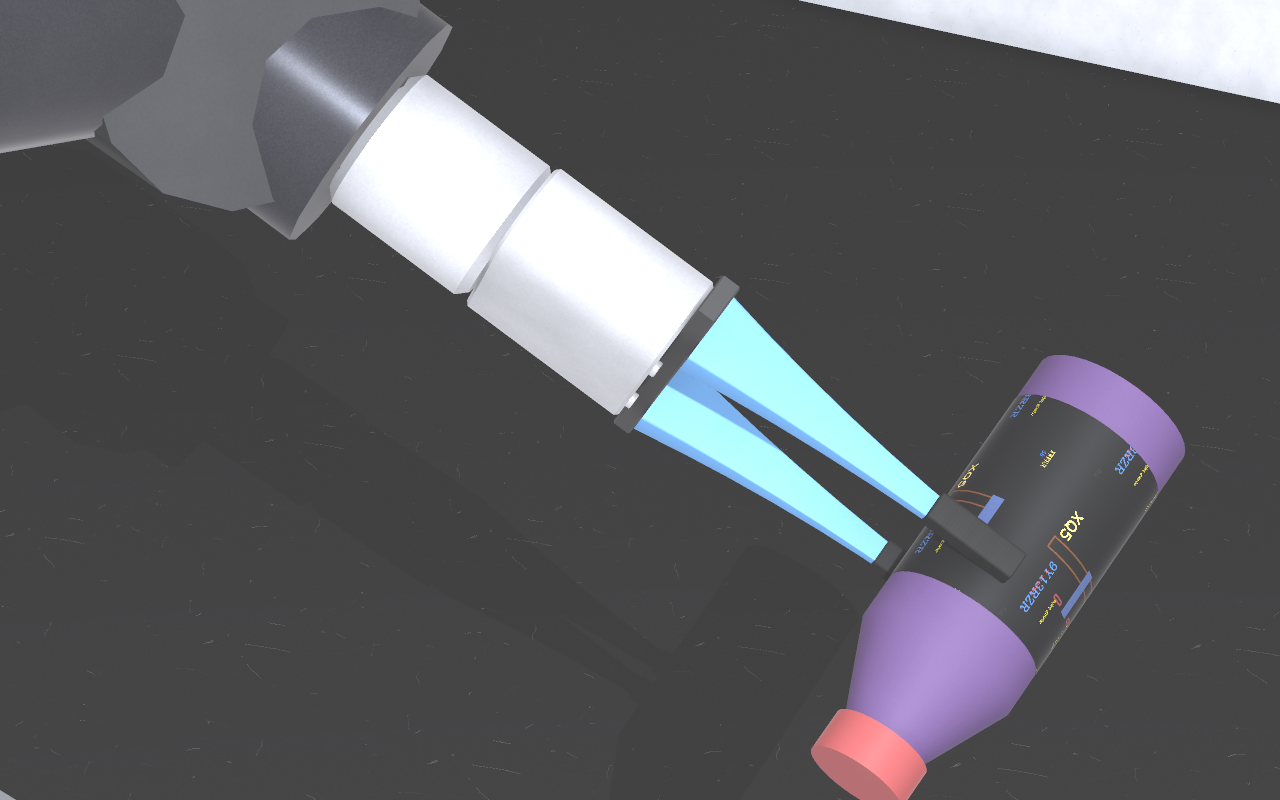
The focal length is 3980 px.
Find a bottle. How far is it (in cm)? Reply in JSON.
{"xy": [977, 625], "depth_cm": 109.9}
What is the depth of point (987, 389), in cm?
344.8
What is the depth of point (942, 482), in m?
3.274
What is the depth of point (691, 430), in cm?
115.1
